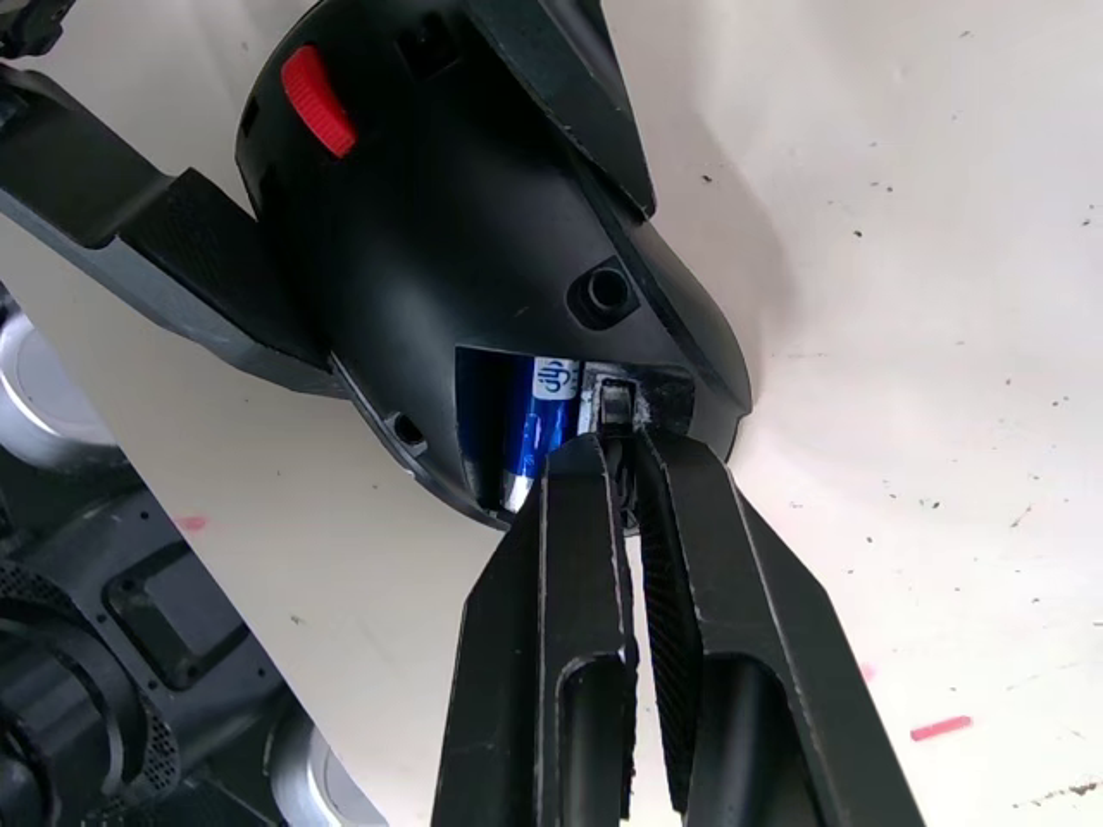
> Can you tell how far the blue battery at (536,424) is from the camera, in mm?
Approximately 109 mm.
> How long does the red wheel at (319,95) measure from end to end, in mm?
My estimate is 17 mm.
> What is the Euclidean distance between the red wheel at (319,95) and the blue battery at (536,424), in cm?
About 5.9 cm apart.
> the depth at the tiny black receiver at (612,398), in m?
Roughly 0.103 m.
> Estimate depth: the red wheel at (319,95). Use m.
Close to 0.099 m.
